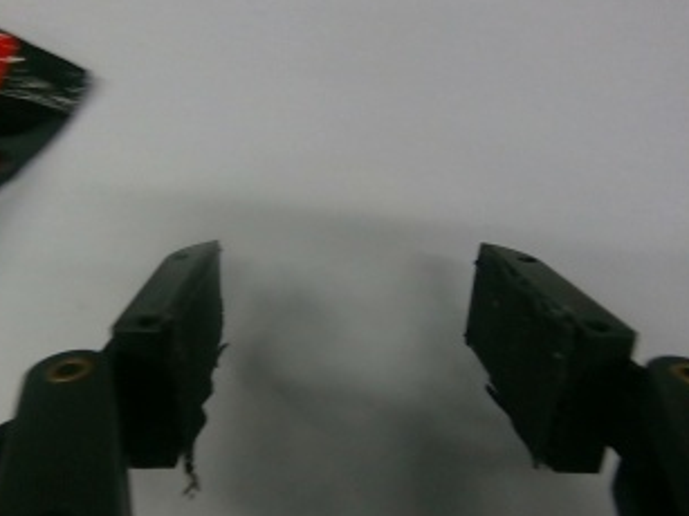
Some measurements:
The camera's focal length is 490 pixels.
which one is more distant the surface at 198,129 or the surface at 611,420 The surface at 198,129
Range to the surface at 555,256? In inches, please. Approximately 6.0 in
Distance of the surface at 39,384 from the lens? In inches, please. Approximately 2.3 in
what depth is the surface at 120,86 at
In inches, please. Approximately 6.4 in
The surface at 138,277: less than 3 in from camera? No
Find the real distance, not the image one, between the surface at 120,86 and the surface at 555,256. In inches, please. Approximately 6.0 in
how far away is the surface at 651,178 from the camera in this shot
In inches, please. Approximately 6.5 in
Say how far the surface at 138,277 is from the surface at 39,384. In inches, please. Approximately 3.2 in
